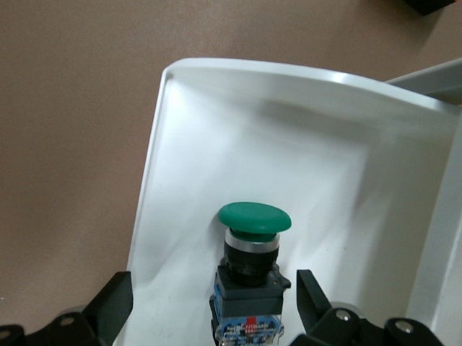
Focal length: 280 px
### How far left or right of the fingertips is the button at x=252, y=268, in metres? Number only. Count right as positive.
0.020

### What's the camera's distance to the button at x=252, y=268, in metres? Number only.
0.140

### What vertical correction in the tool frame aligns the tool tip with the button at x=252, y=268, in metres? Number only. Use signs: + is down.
-0.015

